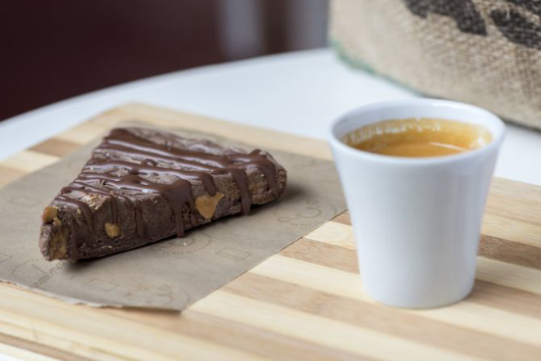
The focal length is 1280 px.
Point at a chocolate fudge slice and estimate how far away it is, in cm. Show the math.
Location: (152, 193)
Edges: (44, 220), (275, 161)
Size in the image = sqrt((275 - 44)^2 + (220 - 161)^2) = 238 px
Physical size ≈ 9.5 cm
Distance = focal length * physical size / size in the image = 1280 * 9.5 / 238 = 51.1 cm
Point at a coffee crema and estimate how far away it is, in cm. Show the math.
Location: (419, 137)
Edges: (342, 139), (491, 136)
Size in the image = sqrt((491 - 342)^2 + (139 - 136)^2) = 149 px
Physical size ≈ 5.5 cm
Distance = focal length * physical size / size in the image = 1280 * 5.5 / 149 = 47.2 cm
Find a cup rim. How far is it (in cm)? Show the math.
Location: (417, 160)
Edges: (328, 133), (505, 129)
Size in the image = sqrt((505 - 328)^2 + (133 - 129)^2) = 177 px
Physical size ≈ 6.1 cm
Distance = focal length * physical size / size in the image = 1280 * 6.1 / 177 = 44.1 cm
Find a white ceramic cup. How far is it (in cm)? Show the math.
Location: (417, 207)
Edges: (415, 99), (418, 307)
Size in the image = sqrt((418 - 415)^2 + (307 - 99)^2) = 208 px
Physical size ≈ 7.2 cm
Distance = focal length * physical size / size in the image = 1280 * 7.2 / 208 = 44.3 cm
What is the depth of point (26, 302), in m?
0.470
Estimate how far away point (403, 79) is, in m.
0.656
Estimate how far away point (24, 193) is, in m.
0.552
